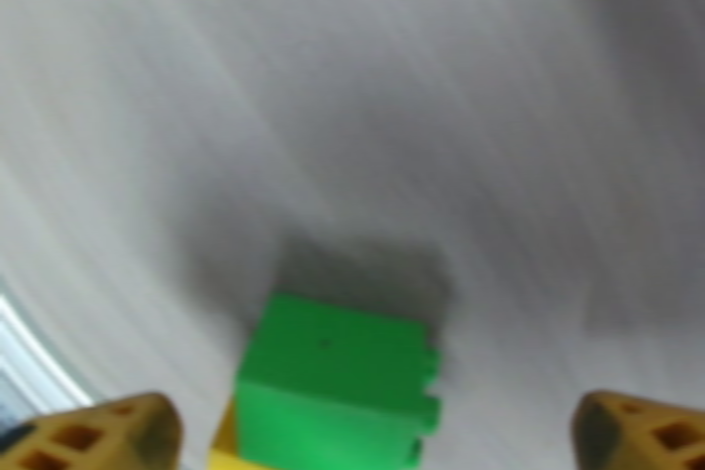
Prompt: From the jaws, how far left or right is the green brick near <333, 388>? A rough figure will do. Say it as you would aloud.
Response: twelve millimetres to the left

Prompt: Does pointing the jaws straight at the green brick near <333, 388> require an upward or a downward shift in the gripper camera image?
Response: up

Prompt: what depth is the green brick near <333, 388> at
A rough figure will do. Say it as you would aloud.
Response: eighty-six millimetres

